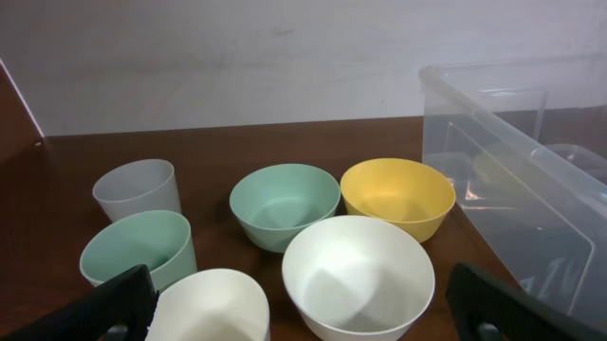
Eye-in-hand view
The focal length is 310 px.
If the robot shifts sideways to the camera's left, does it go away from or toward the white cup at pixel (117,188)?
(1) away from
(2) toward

2

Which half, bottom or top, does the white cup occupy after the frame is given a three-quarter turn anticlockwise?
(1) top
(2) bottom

1

